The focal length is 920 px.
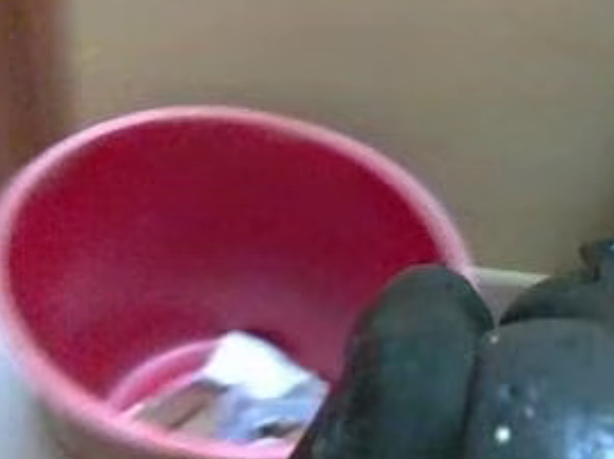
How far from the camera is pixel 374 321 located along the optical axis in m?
0.078

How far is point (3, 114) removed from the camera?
74.0 cm

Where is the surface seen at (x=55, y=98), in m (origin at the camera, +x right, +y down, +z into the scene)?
(-0.183, -0.097, 0.722)

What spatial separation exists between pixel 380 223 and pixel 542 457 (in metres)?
0.630

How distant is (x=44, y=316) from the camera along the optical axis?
0.641 meters

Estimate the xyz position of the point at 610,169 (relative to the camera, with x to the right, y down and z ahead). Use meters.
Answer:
(0.251, -0.050, 0.738)

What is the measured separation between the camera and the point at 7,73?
0.707 meters

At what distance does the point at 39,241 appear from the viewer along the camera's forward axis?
25.11 inches

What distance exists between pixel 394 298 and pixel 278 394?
0.723m

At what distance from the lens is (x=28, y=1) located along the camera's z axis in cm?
65.3

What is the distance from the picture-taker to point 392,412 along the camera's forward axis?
0.065 m

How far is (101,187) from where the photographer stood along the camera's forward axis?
66.6 centimetres

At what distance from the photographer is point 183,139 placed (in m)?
0.670

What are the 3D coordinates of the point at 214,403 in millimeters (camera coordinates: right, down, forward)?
(-74, 144, 782)
